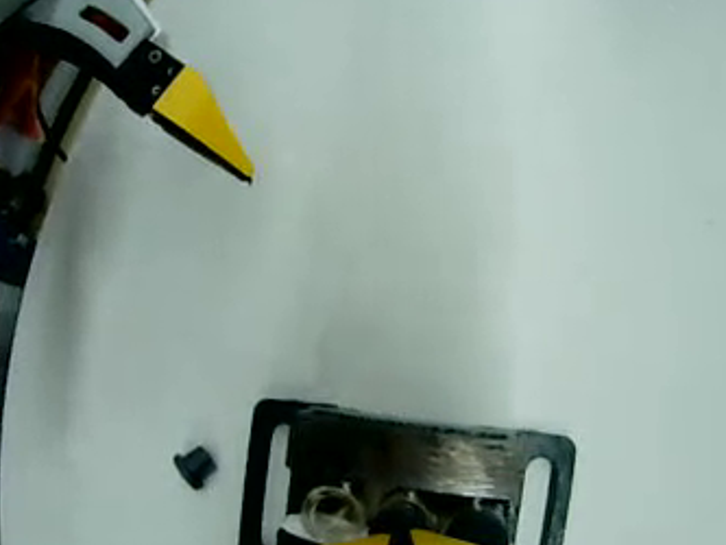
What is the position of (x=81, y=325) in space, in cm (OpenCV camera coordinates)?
(-15.8, 2.6, 22.3)

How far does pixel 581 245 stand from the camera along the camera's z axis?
0.196 metres

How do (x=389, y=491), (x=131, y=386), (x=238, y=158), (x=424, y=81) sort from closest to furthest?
(x=389, y=491) < (x=238, y=158) < (x=131, y=386) < (x=424, y=81)

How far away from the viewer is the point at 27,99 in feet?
0.570

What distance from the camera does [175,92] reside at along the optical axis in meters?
0.147

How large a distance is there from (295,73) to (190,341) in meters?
0.161

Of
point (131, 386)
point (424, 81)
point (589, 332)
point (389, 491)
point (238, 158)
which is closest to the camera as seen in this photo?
point (389, 491)

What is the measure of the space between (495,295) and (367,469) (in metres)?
0.096

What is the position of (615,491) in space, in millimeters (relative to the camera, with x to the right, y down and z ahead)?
(108, 92, 160)

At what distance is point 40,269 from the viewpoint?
242 millimetres

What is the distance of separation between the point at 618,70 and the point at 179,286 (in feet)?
0.890

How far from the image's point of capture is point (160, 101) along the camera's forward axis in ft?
0.479

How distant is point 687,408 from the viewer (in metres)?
0.165

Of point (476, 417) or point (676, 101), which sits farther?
point (676, 101)

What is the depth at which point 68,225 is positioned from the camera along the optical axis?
247mm

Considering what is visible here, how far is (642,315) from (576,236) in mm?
48

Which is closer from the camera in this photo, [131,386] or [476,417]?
[476,417]

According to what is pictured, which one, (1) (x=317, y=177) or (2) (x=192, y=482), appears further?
(1) (x=317, y=177)

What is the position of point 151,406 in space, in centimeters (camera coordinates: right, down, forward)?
(-10.4, 6.3, 20.3)

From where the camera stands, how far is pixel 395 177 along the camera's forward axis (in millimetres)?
220

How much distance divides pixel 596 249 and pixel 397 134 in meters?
0.112

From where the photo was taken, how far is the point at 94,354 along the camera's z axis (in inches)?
8.52

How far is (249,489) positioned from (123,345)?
100mm
